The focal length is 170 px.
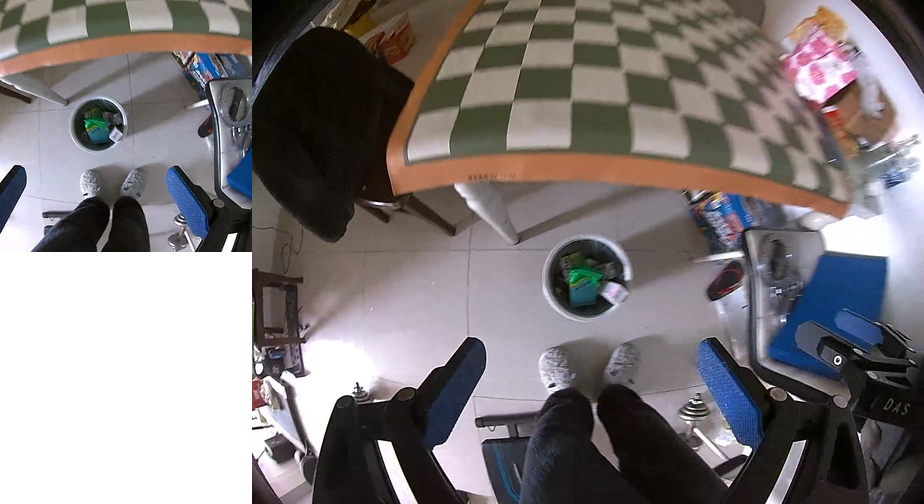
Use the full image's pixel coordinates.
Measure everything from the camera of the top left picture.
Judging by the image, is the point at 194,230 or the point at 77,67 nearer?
the point at 194,230

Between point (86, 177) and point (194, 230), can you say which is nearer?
point (194, 230)

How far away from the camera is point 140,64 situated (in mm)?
973

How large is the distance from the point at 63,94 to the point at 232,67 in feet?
3.201

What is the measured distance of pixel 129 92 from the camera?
96.3cm

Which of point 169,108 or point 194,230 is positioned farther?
point 169,108

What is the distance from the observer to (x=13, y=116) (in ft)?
3.223

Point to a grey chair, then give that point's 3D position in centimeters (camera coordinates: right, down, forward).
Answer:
(231, 152), at (37.1, 9.2, 49.7)

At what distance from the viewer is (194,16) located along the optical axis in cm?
23.4

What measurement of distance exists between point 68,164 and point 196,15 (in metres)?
0.951

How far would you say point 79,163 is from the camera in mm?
939

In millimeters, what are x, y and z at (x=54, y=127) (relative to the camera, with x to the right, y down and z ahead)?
(-436, 15, 962)

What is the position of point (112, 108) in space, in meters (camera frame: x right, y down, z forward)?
(-0.062, -0.083, 0.773)

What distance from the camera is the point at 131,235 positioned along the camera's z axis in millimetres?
449

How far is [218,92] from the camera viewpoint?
511 mm

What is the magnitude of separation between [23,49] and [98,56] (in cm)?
14.8

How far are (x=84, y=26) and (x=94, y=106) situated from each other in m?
0.539

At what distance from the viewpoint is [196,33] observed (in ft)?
0.813
